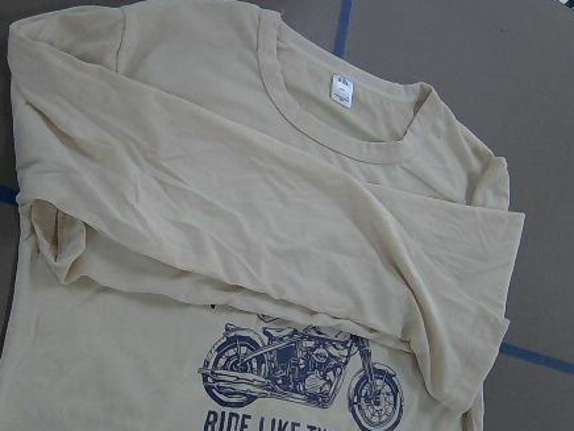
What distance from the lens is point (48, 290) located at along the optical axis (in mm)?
373

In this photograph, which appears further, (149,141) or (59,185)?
(149,141)

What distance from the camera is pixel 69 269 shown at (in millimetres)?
381

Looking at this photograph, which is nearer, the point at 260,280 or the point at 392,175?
the point at 260,280

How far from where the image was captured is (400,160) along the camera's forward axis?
542 millimetres

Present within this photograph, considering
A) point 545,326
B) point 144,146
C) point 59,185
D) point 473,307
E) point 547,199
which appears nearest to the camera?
point 59,185

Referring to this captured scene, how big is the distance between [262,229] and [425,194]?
174 mm

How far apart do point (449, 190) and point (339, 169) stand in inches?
4.97

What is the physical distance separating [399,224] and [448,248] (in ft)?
0.180

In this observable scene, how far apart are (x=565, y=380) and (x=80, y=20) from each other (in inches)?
20.94

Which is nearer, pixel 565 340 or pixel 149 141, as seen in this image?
pixel 149 141

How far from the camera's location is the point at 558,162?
656 mm

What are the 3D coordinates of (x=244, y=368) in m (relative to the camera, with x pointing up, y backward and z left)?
(-0.108, -0.426, 0.030)

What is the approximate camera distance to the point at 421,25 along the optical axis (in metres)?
0.593

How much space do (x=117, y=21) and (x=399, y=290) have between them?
29.4cm

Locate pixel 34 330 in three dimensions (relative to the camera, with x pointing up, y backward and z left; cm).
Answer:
(-7.0, -36.3, 15.4)

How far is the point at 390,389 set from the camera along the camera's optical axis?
487 mm

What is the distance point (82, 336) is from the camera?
376 millimetres

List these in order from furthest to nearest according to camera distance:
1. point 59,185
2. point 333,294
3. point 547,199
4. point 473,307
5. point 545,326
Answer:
point 547,199 → point 545,326 → point 473,307 → point 333,294 → point 59,185

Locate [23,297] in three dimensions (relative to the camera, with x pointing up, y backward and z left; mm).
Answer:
(-50, -364, 161)

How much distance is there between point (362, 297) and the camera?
48.0cm

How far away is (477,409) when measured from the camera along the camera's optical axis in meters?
0.522
